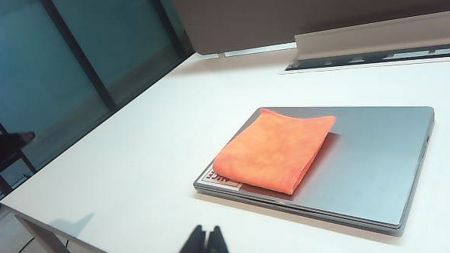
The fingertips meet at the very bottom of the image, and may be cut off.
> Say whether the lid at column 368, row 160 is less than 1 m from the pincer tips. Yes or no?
yes
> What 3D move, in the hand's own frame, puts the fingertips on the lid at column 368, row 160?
right 0.174 m, down 0.231 m, forward 0.308 m
